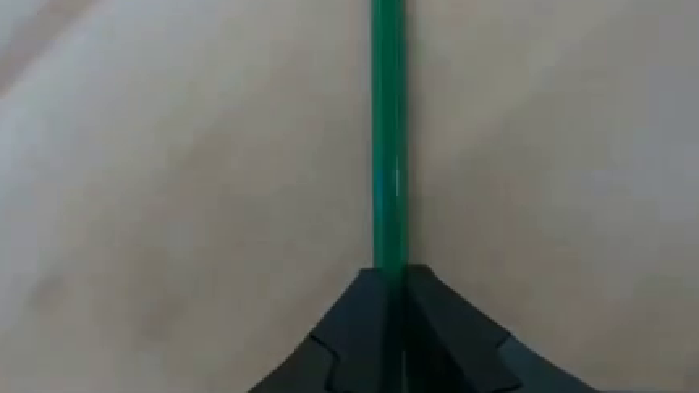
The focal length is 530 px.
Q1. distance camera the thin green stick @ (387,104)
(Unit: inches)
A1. 4 in.

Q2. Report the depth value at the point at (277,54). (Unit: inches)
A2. 5 in.

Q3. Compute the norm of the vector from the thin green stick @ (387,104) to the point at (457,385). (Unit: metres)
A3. 0.06 m.

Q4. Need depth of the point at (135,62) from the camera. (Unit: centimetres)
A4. 12 cm.

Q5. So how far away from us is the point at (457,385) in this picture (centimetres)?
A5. 6 cm.

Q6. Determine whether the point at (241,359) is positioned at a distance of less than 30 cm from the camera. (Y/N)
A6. Y.

